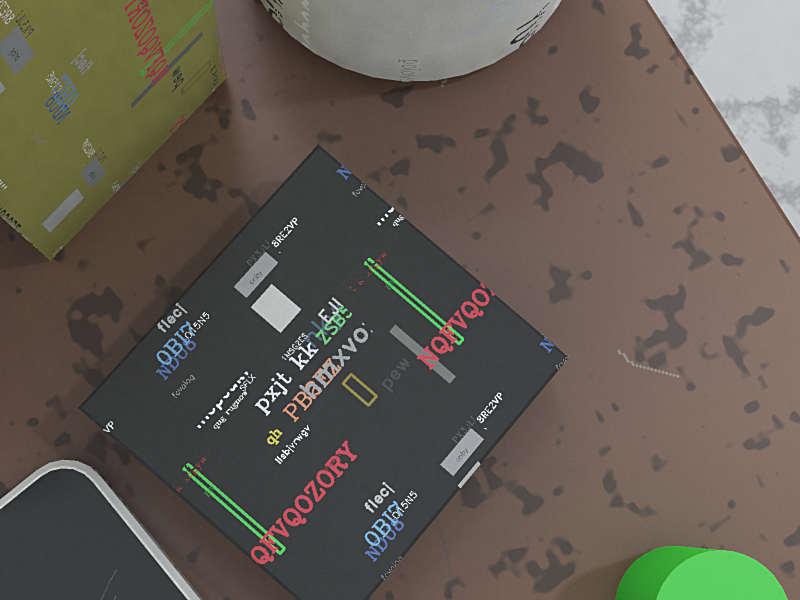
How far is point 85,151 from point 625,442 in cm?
14.5

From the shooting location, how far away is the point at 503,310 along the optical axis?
0.285 metres

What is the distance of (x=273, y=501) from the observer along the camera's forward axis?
27.4 centimetres

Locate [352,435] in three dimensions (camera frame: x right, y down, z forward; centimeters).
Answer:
(-1.0, 3.0, 27.8)

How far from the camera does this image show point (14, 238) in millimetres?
307

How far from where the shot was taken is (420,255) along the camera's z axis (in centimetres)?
28.6

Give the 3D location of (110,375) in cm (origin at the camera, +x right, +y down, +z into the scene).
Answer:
(-6.3, 1.7, 27.6)

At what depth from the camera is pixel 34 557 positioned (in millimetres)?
287

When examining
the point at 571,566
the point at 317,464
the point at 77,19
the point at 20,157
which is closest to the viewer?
the point at 77,19

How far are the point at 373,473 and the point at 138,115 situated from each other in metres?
0.095

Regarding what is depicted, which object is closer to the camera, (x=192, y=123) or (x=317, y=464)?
(x=317, y=464)

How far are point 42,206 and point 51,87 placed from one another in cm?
4.8

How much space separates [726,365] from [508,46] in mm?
96

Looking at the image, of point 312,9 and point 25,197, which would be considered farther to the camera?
point 312,9

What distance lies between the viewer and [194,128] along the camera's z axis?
1.033ft

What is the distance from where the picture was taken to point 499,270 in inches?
12.38

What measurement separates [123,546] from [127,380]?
41mm

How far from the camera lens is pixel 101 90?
0.254 m

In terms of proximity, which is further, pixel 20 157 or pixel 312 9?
pixel 312 9

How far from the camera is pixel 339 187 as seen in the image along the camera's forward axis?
0.941 ft

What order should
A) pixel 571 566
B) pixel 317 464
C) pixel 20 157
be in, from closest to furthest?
pixel 20 157 → pixel 317 464 → pixel 571 566

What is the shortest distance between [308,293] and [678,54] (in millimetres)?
121

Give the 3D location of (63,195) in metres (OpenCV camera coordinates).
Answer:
(-0.075, -0.023, 0.280)
